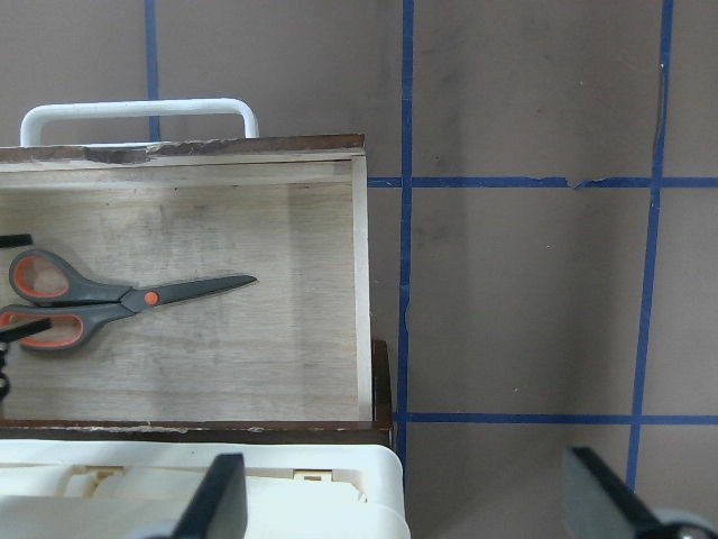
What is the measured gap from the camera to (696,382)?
0.520 m

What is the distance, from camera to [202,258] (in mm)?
393

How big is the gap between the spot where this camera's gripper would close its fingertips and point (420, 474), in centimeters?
41.7

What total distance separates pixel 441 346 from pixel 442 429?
0.088m

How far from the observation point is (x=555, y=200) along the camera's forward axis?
0.500m

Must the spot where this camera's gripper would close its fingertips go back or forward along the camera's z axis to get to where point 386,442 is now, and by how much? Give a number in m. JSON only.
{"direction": "forward", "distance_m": 0.157}

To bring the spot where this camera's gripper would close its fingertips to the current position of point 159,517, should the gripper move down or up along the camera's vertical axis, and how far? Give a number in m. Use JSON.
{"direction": "down", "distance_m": 0.063}

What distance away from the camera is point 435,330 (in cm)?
52.2

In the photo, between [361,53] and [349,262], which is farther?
[361,53]

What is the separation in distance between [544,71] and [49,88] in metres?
0.474

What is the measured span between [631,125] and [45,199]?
0.511 m

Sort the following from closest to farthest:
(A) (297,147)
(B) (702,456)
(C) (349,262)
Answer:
(A) (297,147) → (C) (349,262) → (B) (702,456)

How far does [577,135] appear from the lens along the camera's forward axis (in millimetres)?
491

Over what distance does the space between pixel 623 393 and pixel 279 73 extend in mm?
464

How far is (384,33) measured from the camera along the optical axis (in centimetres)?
48.4

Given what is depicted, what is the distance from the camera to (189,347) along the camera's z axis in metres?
0.397

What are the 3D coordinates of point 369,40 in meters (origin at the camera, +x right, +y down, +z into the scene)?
(0.004, -0.211, 0.485)

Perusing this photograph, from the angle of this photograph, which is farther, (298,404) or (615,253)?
(615,253)

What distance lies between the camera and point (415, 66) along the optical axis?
487 mm

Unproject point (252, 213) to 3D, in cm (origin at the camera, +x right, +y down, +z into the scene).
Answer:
(-8.4, -3.9, 38.9)

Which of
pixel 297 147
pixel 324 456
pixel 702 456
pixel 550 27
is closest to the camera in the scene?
pixel 324 456

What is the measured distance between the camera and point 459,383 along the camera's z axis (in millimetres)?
528

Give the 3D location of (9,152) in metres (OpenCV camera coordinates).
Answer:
(-0.230, -0.074, 0.333)

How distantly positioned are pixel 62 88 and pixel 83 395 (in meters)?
0.299

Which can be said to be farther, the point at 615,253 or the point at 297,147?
the point at 615,253

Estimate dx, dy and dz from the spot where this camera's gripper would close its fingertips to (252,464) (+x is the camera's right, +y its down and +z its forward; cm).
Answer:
(-7.5, 5.3, 13.6)

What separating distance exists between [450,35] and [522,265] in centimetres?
22.9
